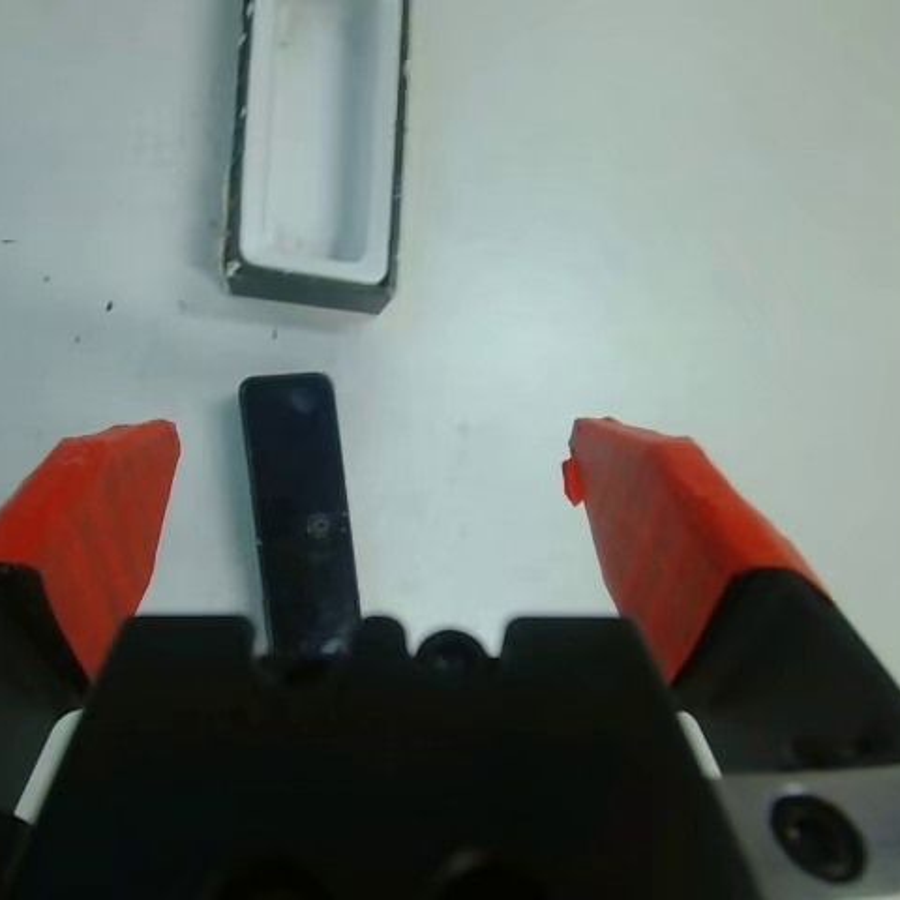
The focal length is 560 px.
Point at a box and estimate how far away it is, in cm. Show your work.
Location: (315, 150)
Endpoints: (231, 148), (401, 158)
Apparent size = sqrt((401 - 231)**2 + (158 - 148)**2) = 170 px
True size ~ 4.8 cm
Depth = focal length * true size / apparent size = 560 * 4.8 / 170 = 15.8 cm
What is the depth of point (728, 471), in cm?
21.8
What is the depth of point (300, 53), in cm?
17.4
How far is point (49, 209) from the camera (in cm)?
15.8
